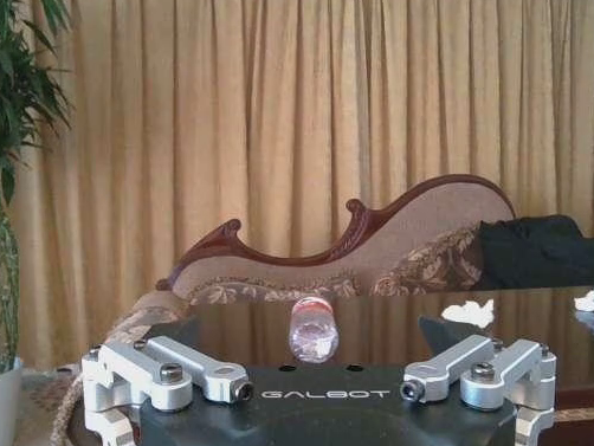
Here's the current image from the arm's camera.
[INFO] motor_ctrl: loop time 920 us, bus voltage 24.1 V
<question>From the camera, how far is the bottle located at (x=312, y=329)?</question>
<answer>approximately 0.62 meters</answer>
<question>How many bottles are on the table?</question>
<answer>There is one bottle on the table.</answer>
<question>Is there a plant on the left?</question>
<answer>Yes, a green leafy one.</answer>
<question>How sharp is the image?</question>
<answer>Slightly soft and grainy.</answer>
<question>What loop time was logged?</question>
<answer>The logged loop time was 920 us.</answer>
